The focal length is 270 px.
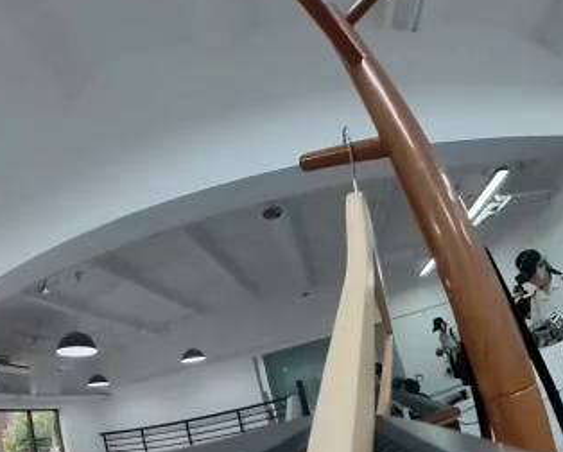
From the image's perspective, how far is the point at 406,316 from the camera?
16.049 ft

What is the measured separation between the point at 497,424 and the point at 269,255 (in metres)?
4.601

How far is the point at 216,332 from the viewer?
5.836m

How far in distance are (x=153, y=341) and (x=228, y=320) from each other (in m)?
1.971

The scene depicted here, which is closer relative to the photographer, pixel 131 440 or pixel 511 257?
pixel 511 257

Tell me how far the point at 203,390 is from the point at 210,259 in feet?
10.515

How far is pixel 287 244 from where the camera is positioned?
14.737 ft

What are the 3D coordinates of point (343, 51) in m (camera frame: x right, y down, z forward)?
(0.049, -0.167, 0.240)

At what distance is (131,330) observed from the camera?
607.9 centimetres

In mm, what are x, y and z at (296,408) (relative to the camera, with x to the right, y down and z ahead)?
(158, 3859, 5009)

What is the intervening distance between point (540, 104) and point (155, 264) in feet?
16.506

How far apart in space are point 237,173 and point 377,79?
3.636 feet

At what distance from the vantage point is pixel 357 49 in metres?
0.236

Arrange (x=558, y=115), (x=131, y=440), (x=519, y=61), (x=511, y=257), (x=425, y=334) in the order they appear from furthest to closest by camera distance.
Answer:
(x=131, y=440) > (x=425, y=334) > (x=511, y=257) > (x=519, y=61) > (x=558, y=115)

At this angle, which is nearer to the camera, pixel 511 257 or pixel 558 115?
pixel 558 115

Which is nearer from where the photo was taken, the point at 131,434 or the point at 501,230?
the point at 501,230

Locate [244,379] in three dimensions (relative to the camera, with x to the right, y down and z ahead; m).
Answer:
(-0.932, 3.243, 5.360)

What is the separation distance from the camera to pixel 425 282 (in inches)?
201.69

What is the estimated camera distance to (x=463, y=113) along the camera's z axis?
1315mm

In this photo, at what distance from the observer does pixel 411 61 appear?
164.3cm

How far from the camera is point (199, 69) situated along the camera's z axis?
182.7 centimetres

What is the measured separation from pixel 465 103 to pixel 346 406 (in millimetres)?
1861

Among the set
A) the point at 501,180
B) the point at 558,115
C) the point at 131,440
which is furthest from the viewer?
the point at 131,440
